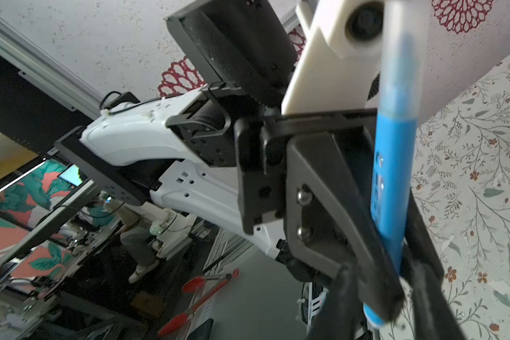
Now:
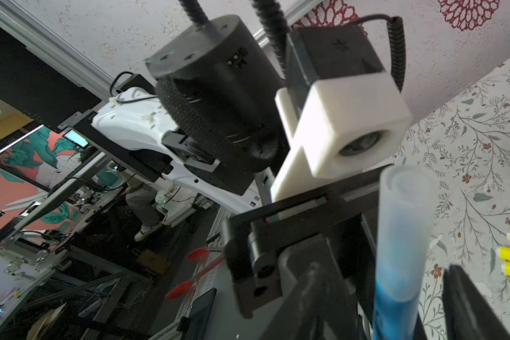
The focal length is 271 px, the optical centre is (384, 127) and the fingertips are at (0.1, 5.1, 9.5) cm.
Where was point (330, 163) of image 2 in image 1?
[341, 32]
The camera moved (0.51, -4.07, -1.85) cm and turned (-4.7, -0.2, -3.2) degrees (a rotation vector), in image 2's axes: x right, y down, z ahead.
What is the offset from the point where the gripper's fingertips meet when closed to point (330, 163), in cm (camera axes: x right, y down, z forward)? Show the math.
Match in image 1: (341, 32)
Lens distortion: small
Without the rotation = (341, 32) rotated by (4.7, 0.2, 3.2) degrees = (347, 4)
Disparity in y = 4 - 163 = -159 px
Pixels from centre = 4 - 127 = -123 px
Depth = (focal length × move down - pixels from centre × move ahead) / disparity = (271 × (-4.07) - (-123) × (-1.85)) / (-159) = (-1102.97 - 227.55) / (-159) = -1330.52 / (-159) = 8.4 cm
Right of the camera = (x - centre x) × depth / focal length = (330 - 384) × 8.4 / 271 = -1.7 cm
Down from the camera = (y - centre y) × depth / focal length = (163 - 127) × 8.4 / 271 = 1.1 cm
From the fingertips = (right, down, depth) - fingertips = (-1.7, 1.1, 8.4) - (0.1, 5.1, 9.5) = (-1.8, -4.0, -1.1) cm
Would the fingertips close on that exact spot? no
